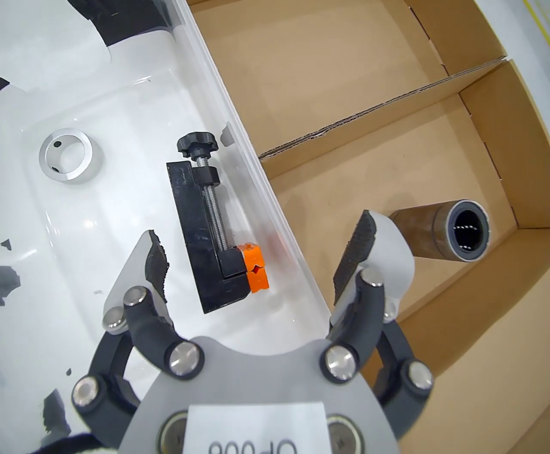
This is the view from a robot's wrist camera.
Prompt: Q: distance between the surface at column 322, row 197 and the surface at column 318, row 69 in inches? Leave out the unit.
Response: 6

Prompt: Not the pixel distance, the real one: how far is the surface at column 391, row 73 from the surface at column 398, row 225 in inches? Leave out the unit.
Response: 7

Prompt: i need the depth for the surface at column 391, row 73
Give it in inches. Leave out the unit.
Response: 9

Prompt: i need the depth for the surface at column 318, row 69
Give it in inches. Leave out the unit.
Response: 9

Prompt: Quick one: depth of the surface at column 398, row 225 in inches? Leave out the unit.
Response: 8

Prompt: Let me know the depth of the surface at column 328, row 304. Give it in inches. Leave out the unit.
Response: 8

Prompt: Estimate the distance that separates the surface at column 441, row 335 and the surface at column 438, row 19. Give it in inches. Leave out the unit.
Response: 15

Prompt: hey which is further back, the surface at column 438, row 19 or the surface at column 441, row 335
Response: surface at column 438, row 19

